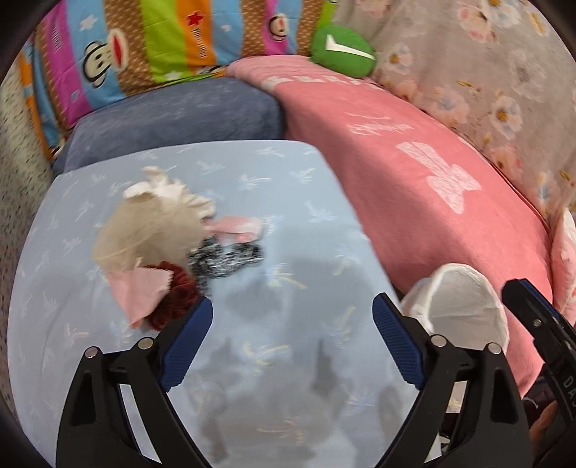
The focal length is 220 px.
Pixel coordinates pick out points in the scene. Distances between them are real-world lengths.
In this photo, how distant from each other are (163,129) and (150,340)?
58.8cm

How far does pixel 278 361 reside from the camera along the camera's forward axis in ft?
0.660

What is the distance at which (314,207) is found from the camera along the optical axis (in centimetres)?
34.1

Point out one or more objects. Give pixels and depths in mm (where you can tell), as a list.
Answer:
- light blue cloth [288,202]: 338 mm
- dark blue cushion [173,119]: 481 mm
- beige mesh scrap [148,230]

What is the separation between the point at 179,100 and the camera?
0.563 metres

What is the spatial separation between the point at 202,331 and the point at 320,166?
38.0 cm

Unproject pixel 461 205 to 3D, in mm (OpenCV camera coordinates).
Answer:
(364, -66, 373)

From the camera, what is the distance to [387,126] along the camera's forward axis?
520 millimetres

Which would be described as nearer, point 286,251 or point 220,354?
point 220,354

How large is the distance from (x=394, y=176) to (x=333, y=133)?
18.8cm

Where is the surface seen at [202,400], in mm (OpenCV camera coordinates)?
(-91, 164, 162)

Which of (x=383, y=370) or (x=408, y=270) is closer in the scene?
(x=383, y=370)

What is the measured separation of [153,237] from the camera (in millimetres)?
200

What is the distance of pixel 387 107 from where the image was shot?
2.123 feet

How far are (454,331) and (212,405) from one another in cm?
48.3

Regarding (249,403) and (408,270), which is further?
(408,270)

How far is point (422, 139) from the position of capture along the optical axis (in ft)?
1.734

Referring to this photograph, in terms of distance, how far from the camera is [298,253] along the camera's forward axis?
287 millimetres
